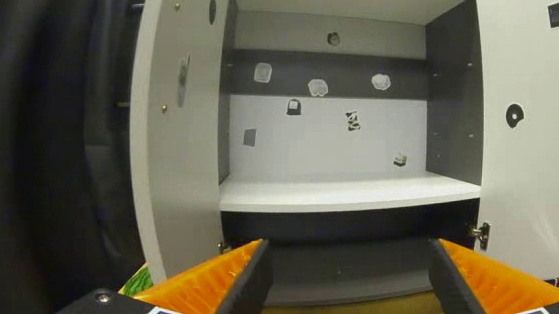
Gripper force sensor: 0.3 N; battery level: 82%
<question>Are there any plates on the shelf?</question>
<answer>No, there are no plates on the shelf.</answer>
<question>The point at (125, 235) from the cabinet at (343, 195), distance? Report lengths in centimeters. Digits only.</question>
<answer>63.8</answer>
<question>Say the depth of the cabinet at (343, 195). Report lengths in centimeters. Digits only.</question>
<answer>55.2</answer>
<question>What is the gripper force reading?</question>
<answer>0.3 N</answer>
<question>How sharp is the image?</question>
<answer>Somewhat soft and grainy</answer>
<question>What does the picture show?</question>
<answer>An open, empty white and dark grey cabinet with small stickers or patches inside, seen between two orange gripper fingers.</answer>
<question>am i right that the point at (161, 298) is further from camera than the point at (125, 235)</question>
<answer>no</answer>
